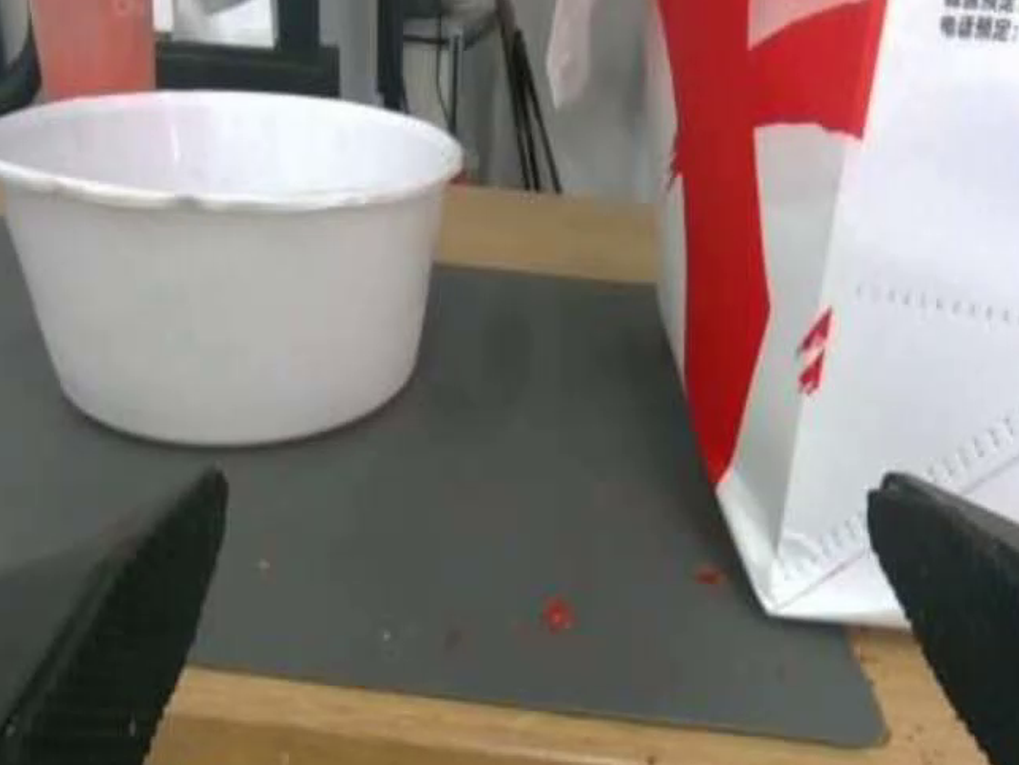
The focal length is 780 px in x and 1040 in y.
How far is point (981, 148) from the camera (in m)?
0.228
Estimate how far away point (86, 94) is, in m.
0.481
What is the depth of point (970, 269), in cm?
23.7
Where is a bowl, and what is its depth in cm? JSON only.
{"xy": [227, 246], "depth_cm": 30.4}
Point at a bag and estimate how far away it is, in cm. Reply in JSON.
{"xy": [948, 148], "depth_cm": 23.0}
